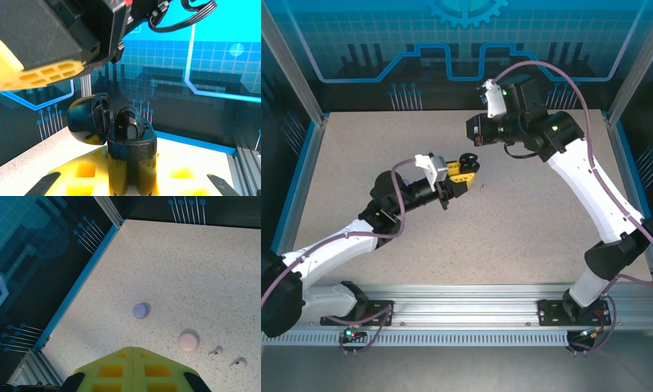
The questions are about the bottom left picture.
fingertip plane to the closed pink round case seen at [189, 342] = 24cm
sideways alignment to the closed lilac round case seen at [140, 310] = right: 3cm
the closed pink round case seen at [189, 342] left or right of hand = right
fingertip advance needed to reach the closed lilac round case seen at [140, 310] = 36cm
